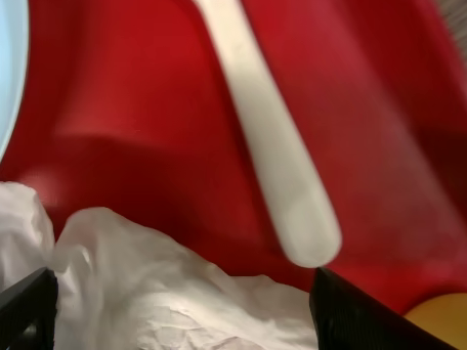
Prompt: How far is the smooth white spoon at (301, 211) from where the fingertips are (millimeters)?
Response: 51 mm

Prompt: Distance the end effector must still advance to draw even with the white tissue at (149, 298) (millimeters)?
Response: 14 mm

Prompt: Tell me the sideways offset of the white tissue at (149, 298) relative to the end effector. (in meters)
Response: 0.013 m left

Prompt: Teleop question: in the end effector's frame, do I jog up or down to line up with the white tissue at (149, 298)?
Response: down

